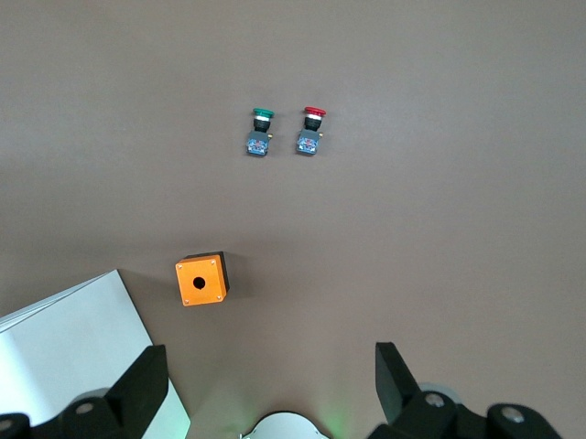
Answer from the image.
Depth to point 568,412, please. 706mm
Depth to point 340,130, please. 635mm
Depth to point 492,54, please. 608mm
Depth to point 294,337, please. 697mm
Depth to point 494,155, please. 634mm
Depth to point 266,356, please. 704mm
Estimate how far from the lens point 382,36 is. 607mm
